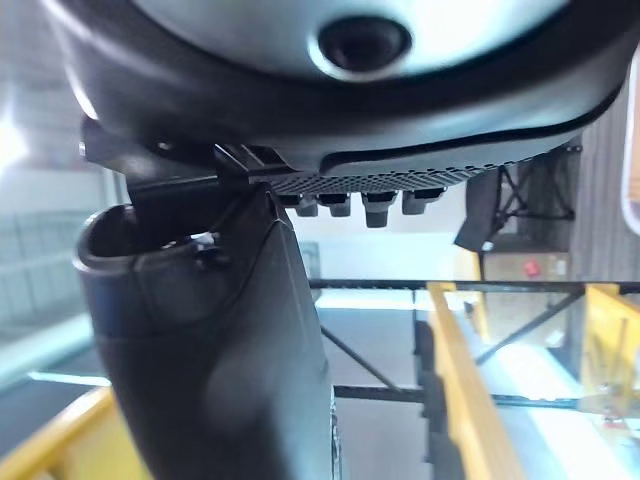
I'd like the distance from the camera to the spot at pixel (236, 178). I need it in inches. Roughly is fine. The depth is 3 in.
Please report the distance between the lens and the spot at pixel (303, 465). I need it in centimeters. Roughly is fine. Roughly 7 cm from the viewpoint.
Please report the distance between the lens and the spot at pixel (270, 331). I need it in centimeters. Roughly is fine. The camera is 6 cm from the spot at pixel (270, 331).
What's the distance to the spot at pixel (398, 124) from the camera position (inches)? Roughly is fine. That's 2 in.
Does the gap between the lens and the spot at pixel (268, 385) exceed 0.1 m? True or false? False
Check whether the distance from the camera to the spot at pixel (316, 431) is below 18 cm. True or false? True
